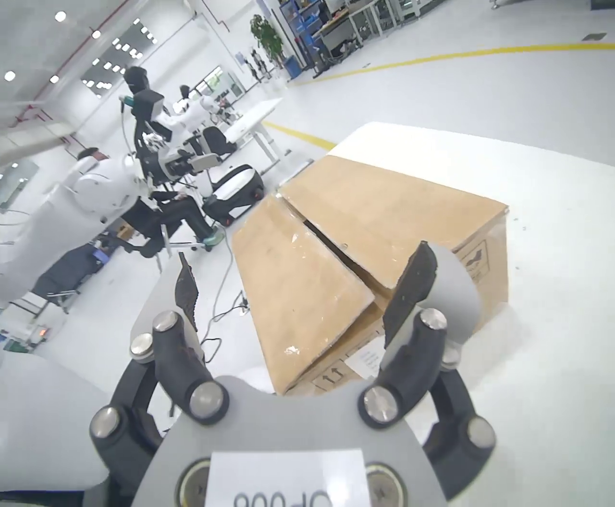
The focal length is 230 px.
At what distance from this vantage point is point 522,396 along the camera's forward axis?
0.681 ft

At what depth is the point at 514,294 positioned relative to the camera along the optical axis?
0.264 meters

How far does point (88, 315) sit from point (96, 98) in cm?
522.1

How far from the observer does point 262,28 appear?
4.954 metres

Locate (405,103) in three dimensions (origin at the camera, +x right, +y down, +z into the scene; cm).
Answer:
(93.4, -126.1, 197.7)

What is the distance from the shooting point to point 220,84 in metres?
5.677

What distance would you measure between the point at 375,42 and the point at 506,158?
17.222 ft

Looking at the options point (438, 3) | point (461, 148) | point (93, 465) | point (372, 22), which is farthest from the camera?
point (372, 22)

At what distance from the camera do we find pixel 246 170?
2.359 m

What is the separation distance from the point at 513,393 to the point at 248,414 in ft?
0.987

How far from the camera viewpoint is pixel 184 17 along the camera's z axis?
16.066 ft

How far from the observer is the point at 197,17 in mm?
4920

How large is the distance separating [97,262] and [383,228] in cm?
493.3

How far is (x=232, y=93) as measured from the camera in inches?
230.86

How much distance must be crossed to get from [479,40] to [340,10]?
3.474 m

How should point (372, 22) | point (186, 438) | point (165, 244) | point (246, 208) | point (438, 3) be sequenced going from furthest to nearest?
point (372, 22)
point (438, 3)
point (246, 208)
point (165, 244)
point (186, 438)

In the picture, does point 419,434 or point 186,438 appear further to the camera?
point 419,434

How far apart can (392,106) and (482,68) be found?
724mm

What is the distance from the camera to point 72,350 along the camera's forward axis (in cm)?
242.9

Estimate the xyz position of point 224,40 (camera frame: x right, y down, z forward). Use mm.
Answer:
(-1834, -4936, 5252)

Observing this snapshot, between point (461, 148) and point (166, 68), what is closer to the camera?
point (461, 148)

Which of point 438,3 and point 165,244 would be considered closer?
point 165,244

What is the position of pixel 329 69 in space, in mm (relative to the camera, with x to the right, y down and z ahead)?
(607, -3720, 4723)
